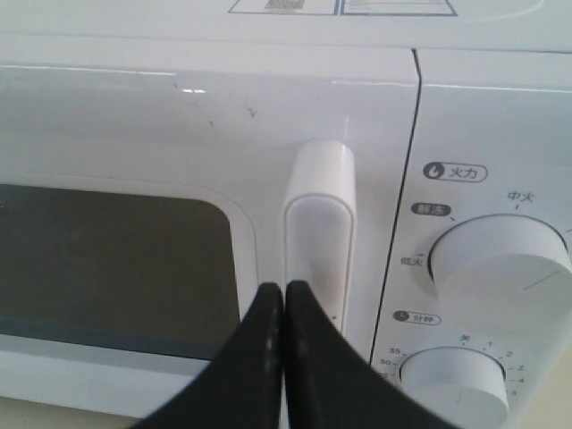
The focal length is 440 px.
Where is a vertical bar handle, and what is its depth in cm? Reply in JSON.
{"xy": [320, 223], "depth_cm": 12.7}
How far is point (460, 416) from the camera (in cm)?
20.4
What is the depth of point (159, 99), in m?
0.145
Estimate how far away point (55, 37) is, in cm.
16.0
